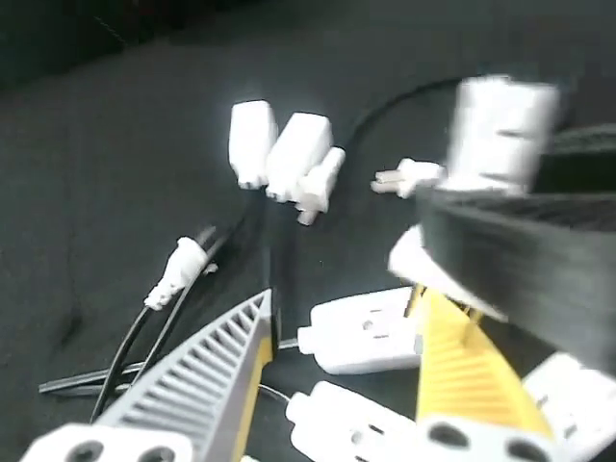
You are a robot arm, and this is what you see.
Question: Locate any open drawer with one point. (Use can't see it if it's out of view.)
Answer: can't see it

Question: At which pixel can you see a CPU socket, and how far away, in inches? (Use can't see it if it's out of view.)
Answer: can't see it

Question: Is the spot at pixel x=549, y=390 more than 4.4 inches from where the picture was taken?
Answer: Yes.

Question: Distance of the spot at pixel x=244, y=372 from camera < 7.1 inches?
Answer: Yes.

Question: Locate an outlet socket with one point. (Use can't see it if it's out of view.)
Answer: x=371, y=332

